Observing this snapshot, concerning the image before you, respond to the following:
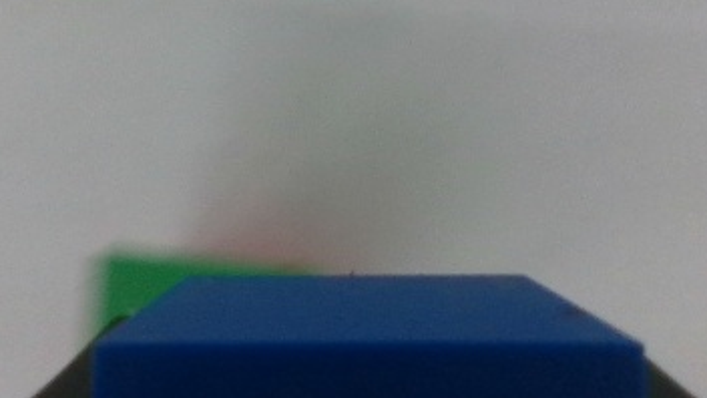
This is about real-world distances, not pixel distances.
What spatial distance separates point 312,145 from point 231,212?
36 mm

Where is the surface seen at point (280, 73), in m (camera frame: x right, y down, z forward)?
(-0.026, -0.045, 0.320)

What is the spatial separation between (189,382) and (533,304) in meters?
0.054

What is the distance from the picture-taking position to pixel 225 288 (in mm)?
135

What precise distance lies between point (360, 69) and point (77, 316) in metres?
0.130

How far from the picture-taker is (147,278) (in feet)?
0.709

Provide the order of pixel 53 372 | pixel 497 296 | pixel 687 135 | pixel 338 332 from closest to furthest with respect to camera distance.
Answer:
1. pixel 338 332
2. pixel 497 296
3. pixel 53 372
4. pixel 687 135

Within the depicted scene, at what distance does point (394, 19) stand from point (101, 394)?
9.99 inches

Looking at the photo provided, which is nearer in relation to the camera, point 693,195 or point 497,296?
point 497,296

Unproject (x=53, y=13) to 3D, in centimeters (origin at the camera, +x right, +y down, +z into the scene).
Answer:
(-10.9, -6.7, 32.0)

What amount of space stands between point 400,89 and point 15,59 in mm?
138

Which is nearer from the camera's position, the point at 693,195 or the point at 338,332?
the point at 338,332

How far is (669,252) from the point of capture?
1.036 feet

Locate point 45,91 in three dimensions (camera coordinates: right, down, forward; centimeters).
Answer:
(-11.0, -3.8, 31.5)

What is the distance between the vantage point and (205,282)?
147 mm

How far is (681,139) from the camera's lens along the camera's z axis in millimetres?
321

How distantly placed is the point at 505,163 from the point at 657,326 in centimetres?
7.3

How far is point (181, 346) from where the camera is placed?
8.8cm

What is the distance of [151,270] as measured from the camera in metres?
0.218

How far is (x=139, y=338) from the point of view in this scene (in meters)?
0.090

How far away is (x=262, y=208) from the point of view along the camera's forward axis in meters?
0.312

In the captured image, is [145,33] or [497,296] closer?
[497,296]

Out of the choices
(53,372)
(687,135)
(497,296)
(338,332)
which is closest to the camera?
(338,332)
